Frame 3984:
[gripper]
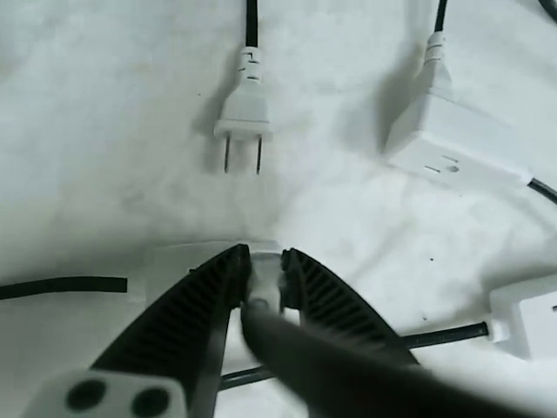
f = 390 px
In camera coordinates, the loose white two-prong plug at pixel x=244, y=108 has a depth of 15.8 centimeters.
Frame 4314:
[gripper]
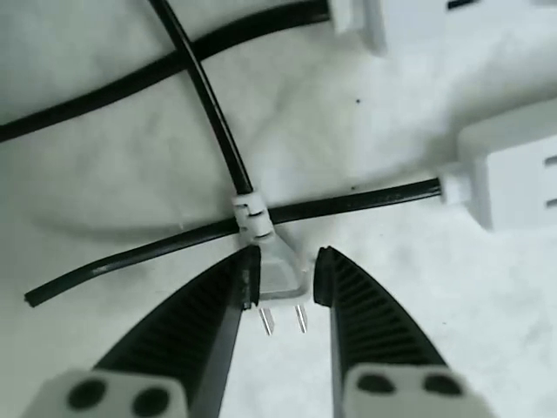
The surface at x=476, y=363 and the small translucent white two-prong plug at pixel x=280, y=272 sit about 9.0 centimeters from each other.
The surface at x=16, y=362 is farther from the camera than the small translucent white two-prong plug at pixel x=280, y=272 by 2.9 centimeters.
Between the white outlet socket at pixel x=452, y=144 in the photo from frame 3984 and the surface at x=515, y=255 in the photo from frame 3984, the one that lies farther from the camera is the surface at x=515, y=255 in the photo from frame 3984.
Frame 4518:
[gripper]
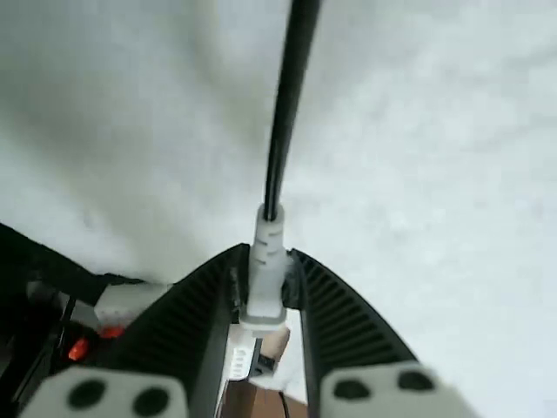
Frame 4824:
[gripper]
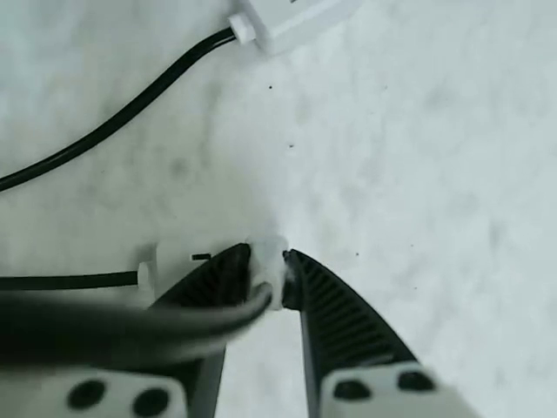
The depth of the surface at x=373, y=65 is 16.9 centimeters.
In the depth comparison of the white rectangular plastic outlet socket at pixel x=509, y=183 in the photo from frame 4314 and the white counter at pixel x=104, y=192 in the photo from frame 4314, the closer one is the white rectangular plastic outlet socket.
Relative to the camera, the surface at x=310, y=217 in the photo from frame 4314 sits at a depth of 12.5 centimeters.
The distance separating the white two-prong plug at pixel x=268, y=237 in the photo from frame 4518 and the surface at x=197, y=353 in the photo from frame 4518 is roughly 4.0 centimeters.
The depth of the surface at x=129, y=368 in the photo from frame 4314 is 8.1 centimeters.
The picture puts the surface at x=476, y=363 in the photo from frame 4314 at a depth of 15.4 centimeters.
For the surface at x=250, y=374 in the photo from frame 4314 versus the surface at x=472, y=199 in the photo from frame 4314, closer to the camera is the surface at x=472, y=199 in the photo from frame 4314.
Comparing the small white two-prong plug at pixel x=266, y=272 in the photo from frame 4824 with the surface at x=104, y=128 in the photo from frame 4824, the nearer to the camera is the small white two-prong plug at pixel x=266, y=272 in the photo from frame 4824.
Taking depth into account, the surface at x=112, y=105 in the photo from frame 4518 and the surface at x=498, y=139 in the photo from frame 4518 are 12.4 centimeters apart.
